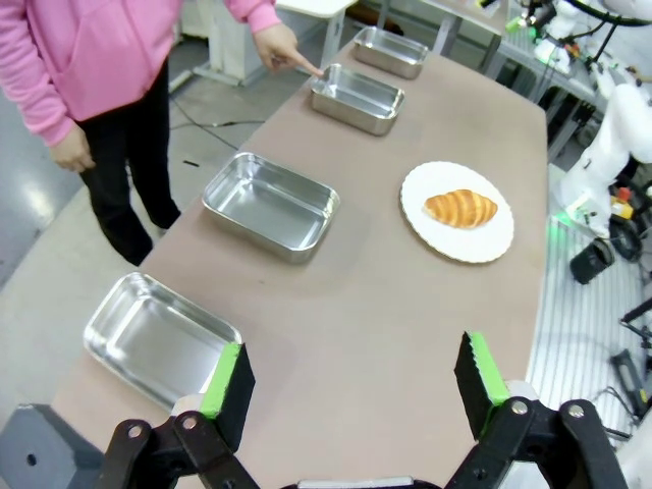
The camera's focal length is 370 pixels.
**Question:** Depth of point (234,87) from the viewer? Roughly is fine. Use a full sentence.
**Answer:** The distance from the camera to point (234,87) comes out to 215 centimeters.

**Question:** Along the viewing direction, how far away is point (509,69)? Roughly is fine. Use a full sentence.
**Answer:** From the viewpoint of this photo, point (509,69) is 207 centimeters away.

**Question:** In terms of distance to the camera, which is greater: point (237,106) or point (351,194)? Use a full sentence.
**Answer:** Of point (237,106) and point (351,194), the one farther from the camera is point (237,106).

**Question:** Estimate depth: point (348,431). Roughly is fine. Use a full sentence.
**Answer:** From the viewpoint of this photo, point (348,431) is 43 centimeters away.

